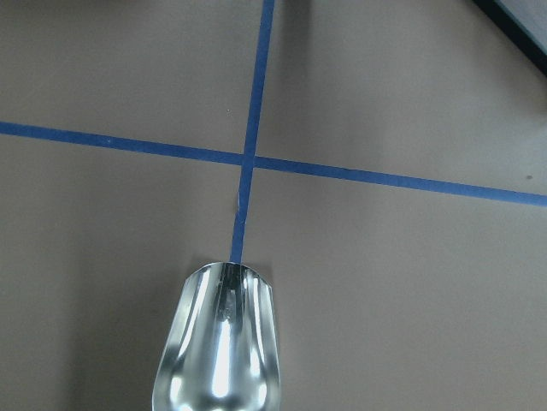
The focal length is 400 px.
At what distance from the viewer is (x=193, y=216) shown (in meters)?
0.341

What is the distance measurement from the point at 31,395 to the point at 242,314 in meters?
0.190

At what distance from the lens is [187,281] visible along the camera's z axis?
32.8 cm

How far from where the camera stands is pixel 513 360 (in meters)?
0.365

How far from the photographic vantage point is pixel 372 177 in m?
0.354

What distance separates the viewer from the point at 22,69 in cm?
32.9

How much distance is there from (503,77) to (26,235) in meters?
0.445

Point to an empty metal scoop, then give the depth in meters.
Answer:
(218, 342), 0.318 meters

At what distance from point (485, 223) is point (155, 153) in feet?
0.991

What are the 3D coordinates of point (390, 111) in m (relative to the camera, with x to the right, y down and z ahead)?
(0.104, -0.083, 0.356)

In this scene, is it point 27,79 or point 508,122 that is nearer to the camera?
point 27,79

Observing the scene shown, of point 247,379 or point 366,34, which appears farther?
point 366,34

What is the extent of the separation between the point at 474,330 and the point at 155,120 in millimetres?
342

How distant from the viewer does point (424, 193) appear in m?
0.358

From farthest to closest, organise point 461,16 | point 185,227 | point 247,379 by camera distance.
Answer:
point 461,16
point 185,227
point 247,379

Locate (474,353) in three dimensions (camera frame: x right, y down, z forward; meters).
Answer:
(0.183, 0.136, 0.361)

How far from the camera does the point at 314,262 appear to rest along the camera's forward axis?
350 millimetres

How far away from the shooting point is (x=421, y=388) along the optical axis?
0.357 m
